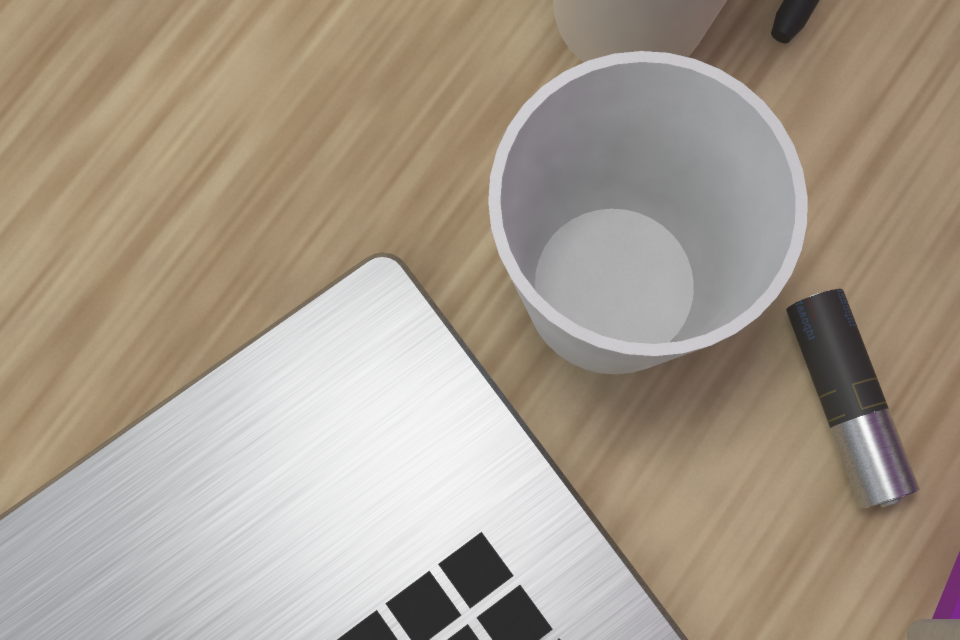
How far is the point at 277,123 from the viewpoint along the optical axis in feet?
1.41

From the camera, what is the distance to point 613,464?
0.40 meters

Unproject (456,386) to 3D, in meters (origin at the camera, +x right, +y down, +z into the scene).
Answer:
(-0.007, 0.020, 0.397)

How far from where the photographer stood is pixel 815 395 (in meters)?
0.41

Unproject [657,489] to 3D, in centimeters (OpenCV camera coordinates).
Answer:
(5.5, 5.2, 40.2)

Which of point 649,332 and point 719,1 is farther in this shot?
point 649,332

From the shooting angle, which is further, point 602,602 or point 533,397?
point 533,397

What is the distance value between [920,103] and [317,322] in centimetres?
20.9

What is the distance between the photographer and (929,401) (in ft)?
1.34

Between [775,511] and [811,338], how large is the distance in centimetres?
5.4

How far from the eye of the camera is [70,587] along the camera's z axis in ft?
1.26

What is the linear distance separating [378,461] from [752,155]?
141 mm

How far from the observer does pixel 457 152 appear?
1.398ft

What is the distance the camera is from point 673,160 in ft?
1.25

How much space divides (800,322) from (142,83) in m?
0.23

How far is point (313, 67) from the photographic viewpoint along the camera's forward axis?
433 millimetres
